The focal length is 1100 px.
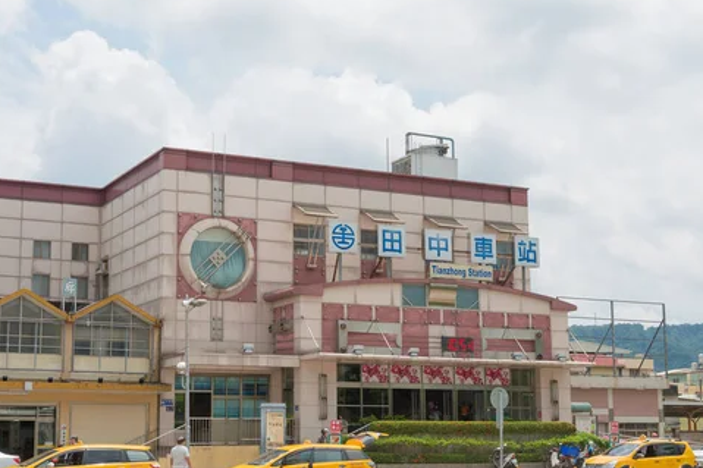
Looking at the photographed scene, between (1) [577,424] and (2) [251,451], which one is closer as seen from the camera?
(2) [251,451]

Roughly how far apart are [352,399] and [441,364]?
523 centimetres

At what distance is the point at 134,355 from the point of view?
52769mm

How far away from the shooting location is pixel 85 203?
209ft

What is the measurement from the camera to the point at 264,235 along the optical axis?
2263 inches

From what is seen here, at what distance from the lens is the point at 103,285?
6215cm

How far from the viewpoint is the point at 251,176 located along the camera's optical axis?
57.8 m

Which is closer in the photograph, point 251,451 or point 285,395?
point 251,451

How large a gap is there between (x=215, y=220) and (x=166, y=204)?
8.61ft

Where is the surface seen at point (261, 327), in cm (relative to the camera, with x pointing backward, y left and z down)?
(-5655, 461, 483)

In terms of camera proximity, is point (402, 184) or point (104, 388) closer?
point (104, 388)

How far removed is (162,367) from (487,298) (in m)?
17.6

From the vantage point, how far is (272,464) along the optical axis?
31117 millimetres

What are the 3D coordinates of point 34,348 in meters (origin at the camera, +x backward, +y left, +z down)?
(-50.14, 14.52, 5.24)

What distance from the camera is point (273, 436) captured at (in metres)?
45.4

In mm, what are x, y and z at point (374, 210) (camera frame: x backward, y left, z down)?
(-61402, -1306, -1306)

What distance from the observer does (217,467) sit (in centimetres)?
4447

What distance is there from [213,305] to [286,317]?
3773mm

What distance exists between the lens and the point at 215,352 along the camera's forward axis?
5372 centimetres

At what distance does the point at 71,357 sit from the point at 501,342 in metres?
22.3

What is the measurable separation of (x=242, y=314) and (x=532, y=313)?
15.7 metres
